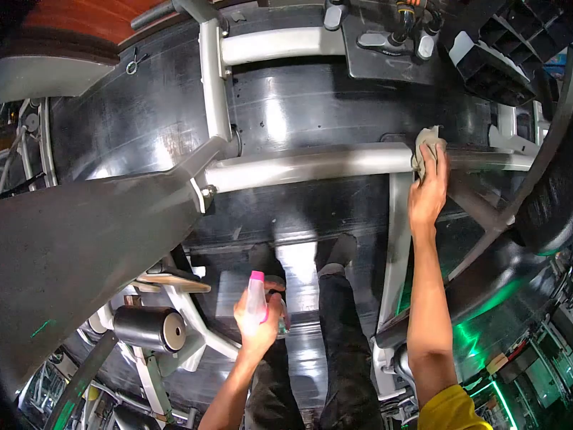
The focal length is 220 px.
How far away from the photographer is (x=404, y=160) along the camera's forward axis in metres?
0.40

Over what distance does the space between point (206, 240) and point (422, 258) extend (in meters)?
0.77

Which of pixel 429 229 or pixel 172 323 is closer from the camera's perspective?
pixel 429 229

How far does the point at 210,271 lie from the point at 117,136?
28.91 inches

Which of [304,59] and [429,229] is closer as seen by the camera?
[429,229]

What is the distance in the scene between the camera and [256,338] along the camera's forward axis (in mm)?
276

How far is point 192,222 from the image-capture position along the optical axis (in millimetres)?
355

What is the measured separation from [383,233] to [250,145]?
1.960ft

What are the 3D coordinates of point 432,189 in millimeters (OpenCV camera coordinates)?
(252, -46, 319)

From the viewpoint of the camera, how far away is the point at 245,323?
10.64 inches

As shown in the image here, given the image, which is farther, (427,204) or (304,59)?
(304,59)

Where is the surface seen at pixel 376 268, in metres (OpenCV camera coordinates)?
(0.389, 0.230, 0.879)

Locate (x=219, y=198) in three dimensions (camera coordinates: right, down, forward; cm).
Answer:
(-24.8, -5.9, 78.4)

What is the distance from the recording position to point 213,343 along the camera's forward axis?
100.4cm

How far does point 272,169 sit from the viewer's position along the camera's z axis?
38.4cm

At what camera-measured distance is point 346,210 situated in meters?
0.80

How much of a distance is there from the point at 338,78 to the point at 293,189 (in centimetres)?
42.8

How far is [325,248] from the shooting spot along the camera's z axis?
85.7 centimetres

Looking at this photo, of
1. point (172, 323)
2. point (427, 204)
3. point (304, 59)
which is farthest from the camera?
point (304, 59)

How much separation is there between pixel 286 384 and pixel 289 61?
1.00m

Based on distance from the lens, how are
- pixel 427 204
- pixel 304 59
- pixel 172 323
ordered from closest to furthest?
pixel 427 204
pixel 172 323
pixel 304 59

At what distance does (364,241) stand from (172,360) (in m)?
0.93

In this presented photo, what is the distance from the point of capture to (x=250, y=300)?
27.2 centimetres
